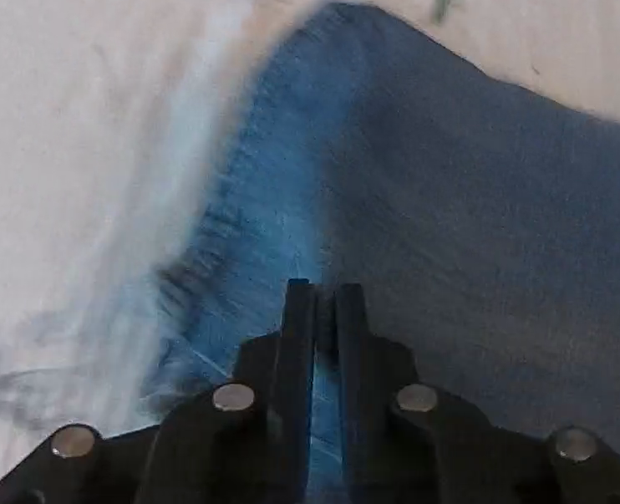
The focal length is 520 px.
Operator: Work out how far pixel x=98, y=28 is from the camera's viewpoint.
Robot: Roughly 20.5 centimeters.
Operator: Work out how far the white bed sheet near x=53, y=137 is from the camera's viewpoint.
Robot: Roughly 19.3 centimeters.
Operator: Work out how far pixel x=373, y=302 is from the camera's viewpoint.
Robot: Roughly 16.2 centimeters.
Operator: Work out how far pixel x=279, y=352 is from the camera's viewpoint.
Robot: Roughly 10.1 centimeters.
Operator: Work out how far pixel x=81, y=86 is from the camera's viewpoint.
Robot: Roughly 19.8 centimeters.
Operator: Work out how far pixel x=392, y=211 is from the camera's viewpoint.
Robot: Roughly 16.8 centimeters.
